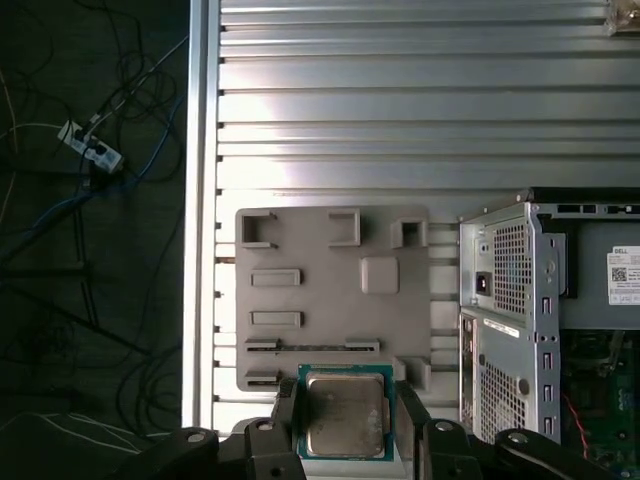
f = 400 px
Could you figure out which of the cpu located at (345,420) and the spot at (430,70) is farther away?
the spot at (430,70)
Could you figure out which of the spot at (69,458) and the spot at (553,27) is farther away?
the spot at (69,458)
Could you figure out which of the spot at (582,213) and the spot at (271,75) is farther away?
the spot at (271,75)
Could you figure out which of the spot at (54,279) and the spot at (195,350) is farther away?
the spot at (54,279)
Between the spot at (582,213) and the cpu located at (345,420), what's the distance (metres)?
roughly 0.235 m
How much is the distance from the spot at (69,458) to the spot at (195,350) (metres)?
roughly 1.256 m
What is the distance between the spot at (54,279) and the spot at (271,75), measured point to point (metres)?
roughly 1.217 m
